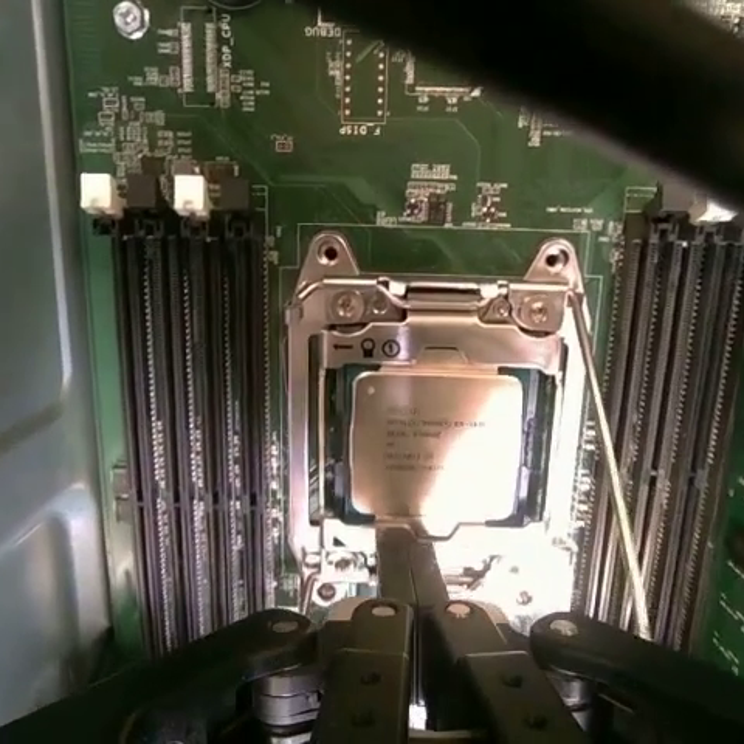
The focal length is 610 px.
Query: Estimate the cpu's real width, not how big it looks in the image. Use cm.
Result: Best guess: 4.4 centimeters.
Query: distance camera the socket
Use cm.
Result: About 14.6 centimeters from the camera.
